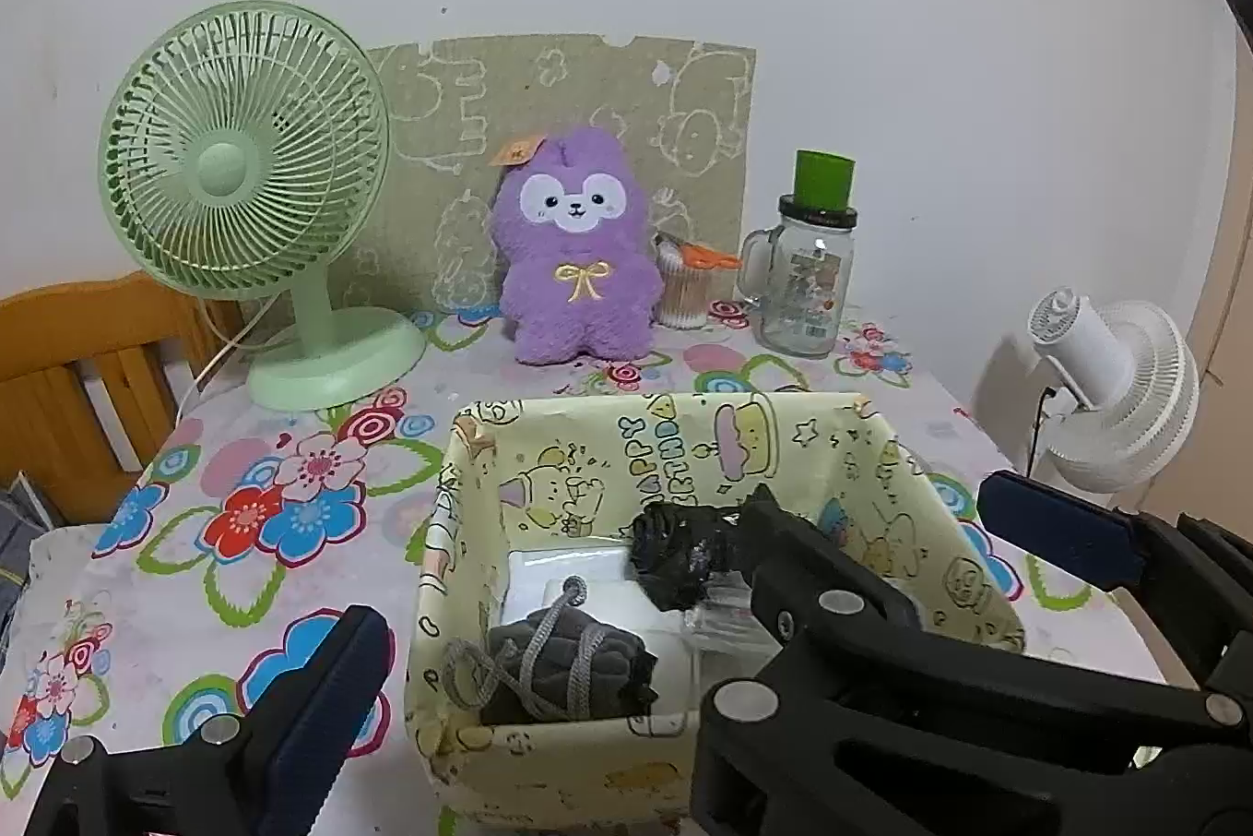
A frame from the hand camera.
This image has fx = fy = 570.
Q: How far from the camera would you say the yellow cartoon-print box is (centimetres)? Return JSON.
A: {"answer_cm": 26.1}
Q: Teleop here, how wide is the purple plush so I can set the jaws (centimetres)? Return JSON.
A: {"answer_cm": 12.3}
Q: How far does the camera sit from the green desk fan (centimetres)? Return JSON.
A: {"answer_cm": 25.4}
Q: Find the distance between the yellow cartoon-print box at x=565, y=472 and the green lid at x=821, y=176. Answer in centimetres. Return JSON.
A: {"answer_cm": 34.8}
